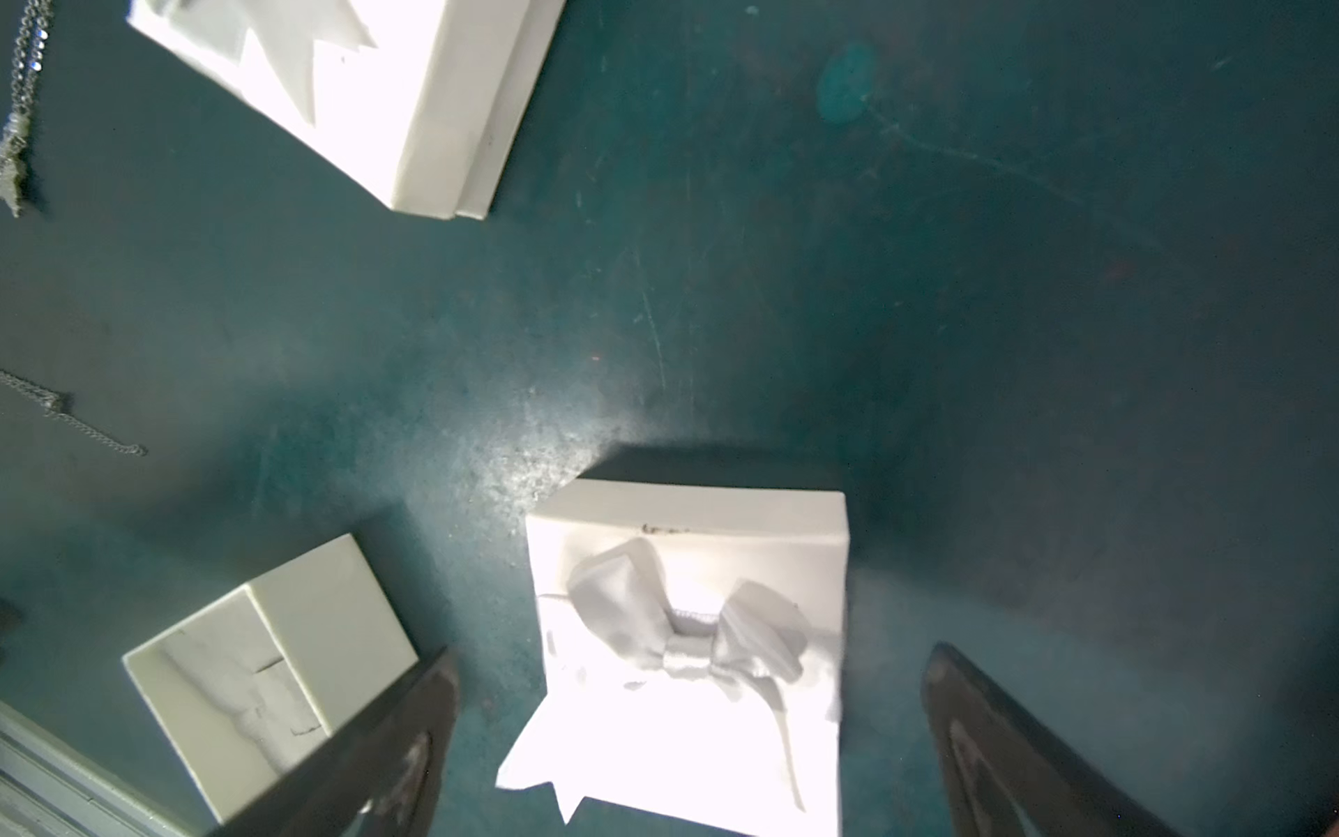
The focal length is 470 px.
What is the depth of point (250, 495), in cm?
17.4
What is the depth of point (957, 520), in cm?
11.3
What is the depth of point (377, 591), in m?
0.164
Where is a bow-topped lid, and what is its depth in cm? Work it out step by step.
Pixel: (724, 739)
Opposite edges: (542, 643), (841, 665)
Size in pixels = √((841 − 542)² + (665 − 643)²) = 300 px
Physical size ≈ 7.1 cm
Depth = focal length × physical size ÷ size in pixels = 470 × 7.1 ÷ 300 = 11.1 cm
